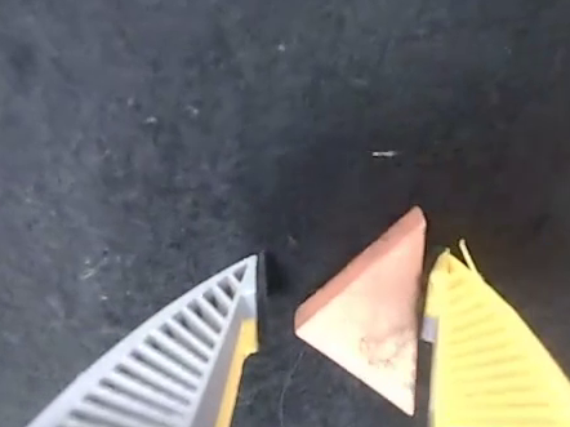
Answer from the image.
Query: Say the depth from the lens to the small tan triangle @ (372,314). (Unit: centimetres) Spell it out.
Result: twelve centimetres
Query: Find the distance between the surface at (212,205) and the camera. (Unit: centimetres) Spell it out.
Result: eleven centimetres
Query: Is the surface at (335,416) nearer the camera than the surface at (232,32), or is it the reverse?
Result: the surface at (232,32)
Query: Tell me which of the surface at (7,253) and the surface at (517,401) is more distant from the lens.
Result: the surface at (7,253)
